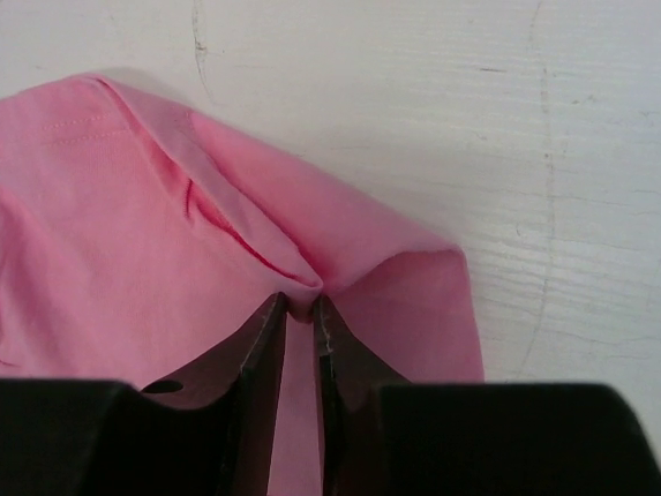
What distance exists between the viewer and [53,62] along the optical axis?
0.181 metres

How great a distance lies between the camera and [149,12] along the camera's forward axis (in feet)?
0.564

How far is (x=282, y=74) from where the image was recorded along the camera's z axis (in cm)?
16.1

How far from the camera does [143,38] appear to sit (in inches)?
6.79

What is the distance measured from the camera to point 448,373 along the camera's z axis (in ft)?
0.488

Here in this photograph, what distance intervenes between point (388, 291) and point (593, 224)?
0.219 feet

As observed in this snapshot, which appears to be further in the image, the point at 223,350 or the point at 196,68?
the point at 196,68

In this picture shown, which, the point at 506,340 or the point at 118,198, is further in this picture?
the point at 118,198

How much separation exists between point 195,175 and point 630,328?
0.150 m

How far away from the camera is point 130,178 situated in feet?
0.560

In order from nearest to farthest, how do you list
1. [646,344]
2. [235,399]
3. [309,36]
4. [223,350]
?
[235,399], [223,350], [646,344], [309,36]

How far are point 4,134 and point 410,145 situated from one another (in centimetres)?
16.0

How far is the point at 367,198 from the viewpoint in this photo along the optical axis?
0.154 metres

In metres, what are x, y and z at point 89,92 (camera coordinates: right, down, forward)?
(-0.093, -0.060, 0.172)

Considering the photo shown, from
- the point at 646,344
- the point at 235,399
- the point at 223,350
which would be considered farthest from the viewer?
the point at 646,344

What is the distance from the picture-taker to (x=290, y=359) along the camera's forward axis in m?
0.161

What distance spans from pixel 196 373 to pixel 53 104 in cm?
14.8

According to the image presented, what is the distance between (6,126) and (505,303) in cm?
20.0

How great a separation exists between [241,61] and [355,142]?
0.172 feet

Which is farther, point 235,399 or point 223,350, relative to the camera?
point 223,350

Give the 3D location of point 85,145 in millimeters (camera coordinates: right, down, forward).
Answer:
(-96, -40, 173)

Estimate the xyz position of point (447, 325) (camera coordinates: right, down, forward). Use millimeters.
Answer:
(38, 26, 149)

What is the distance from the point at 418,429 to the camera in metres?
0.033
